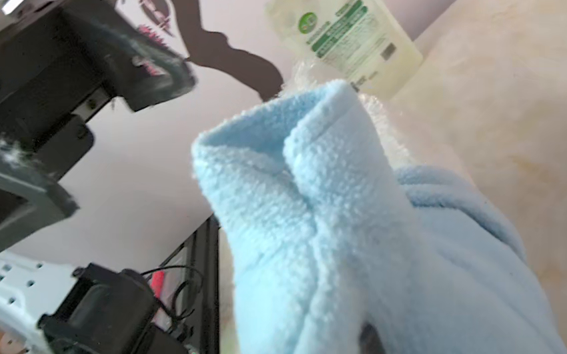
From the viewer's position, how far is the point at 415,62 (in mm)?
598

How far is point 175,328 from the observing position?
60.4 cm

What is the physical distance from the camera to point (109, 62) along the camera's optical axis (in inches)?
9.73

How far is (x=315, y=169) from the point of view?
0.102m

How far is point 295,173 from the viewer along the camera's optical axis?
10.5 centimetres

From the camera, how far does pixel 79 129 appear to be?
0.855 feet

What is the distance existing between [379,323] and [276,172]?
0.128ft

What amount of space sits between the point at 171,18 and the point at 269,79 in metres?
0.177

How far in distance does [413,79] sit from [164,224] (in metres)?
0.477

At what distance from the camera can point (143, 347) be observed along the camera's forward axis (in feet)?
1.563

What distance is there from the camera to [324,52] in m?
0.579

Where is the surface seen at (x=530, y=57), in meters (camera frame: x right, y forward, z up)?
(0.264, 0.443, 0.120)

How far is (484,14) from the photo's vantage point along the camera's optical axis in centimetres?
57.0

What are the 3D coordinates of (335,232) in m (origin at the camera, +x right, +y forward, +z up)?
(0.011, 0.095, -0.010)

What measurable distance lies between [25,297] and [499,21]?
1.934ft

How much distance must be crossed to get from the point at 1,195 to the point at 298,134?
0.168m

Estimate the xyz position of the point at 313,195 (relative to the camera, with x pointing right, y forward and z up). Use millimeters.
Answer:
(7, 102, -3)

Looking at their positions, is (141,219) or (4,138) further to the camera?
(141,219)

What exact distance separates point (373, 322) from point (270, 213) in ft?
0.099
